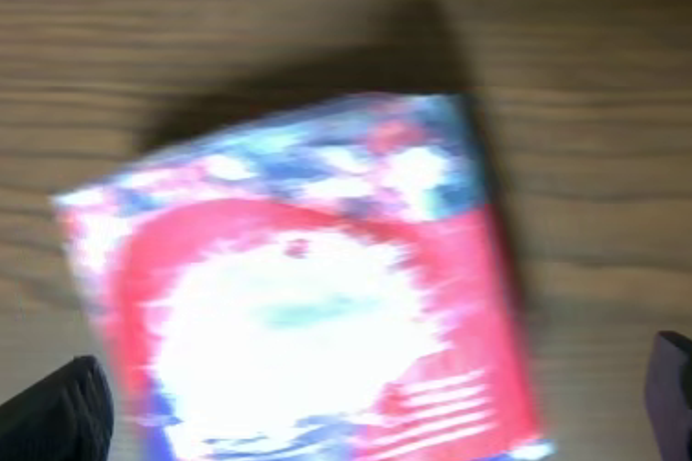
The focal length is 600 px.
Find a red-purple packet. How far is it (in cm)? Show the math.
Location: (287, 261)
Edges: (114, 361), (500, 263)
Span in pixels = sqrt((500 - 114)^2 + (361 - 263)^2) = 398 px
True span: about 12.6 cm
Distance = focal length * true span / span in pixels = 600 * 12.6 / 398 = 19.0 cm
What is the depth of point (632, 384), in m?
0.236
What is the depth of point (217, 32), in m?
0.238
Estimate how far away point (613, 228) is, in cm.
23.3
